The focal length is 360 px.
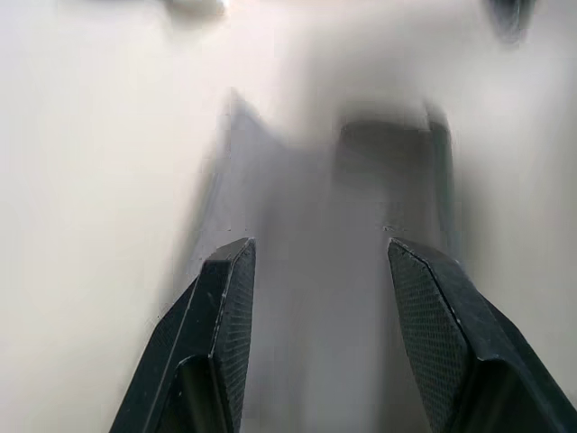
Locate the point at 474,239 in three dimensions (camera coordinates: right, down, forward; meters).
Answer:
(0.086, 0.010, 0.164)

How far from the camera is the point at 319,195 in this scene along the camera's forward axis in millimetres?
192

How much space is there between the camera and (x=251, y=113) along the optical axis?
0.754 ft

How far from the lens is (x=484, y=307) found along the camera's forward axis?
0.215 feet

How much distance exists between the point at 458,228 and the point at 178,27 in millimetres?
264

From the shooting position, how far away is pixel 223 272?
0.244 ft

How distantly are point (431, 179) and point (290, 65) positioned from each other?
0.131 m

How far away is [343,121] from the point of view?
21.6 cm

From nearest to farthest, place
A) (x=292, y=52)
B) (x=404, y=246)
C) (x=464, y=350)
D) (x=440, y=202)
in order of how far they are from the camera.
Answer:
(x=464, y=350)
(x=404, y=246)
(x=440, y=202)
(x=292, y=52)

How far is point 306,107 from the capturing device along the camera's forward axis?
0.227 m

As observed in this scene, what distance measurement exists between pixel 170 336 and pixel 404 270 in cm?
5.7

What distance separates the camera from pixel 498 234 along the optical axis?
0.165 metres

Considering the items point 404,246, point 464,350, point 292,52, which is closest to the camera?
point 464,350

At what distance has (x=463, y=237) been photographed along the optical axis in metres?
0.165

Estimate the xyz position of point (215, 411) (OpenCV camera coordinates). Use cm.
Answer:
(-1.3, 3.6, 6.5)

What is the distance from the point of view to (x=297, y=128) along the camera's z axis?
0.219m

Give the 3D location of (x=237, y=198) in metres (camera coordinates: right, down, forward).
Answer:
(-0.028, -0.011, 0.199)

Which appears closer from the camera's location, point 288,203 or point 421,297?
point 421,297

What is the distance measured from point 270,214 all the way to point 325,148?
52mm

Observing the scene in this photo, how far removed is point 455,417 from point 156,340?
2.17 inches

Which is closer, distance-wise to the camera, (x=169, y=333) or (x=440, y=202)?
(x=169, y=333)

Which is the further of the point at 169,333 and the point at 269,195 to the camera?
the point at 269,195
